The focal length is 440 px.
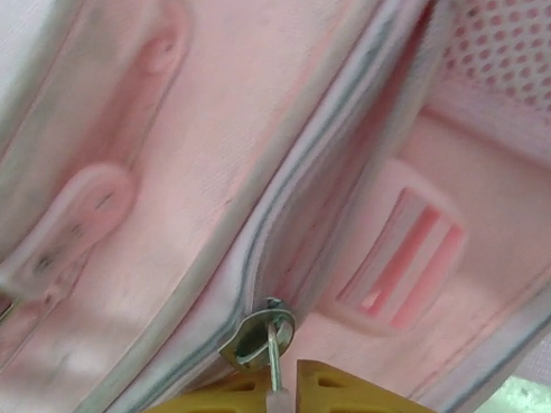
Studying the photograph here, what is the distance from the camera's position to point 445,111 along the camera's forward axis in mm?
111

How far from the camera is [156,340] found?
0.09 meters

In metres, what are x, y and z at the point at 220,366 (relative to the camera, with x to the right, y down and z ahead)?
(-0.011, 0.033, 0.090)

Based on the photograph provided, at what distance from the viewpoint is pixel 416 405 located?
0.230 feet

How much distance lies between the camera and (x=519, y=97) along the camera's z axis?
0.361ft

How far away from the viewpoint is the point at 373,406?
0.07 m

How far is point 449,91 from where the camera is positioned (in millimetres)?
110

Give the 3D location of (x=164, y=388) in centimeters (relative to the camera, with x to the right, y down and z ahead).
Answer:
(-2.3, 3.8, 9.2)

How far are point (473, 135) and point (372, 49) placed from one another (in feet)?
0.15

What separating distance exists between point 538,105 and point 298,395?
9.2 cm

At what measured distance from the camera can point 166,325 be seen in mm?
92

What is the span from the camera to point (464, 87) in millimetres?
110

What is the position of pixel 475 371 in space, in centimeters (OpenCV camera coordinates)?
(5.9, 4.9, 12.7)

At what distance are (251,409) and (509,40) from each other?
0.331 feet

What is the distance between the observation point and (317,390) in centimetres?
7.6
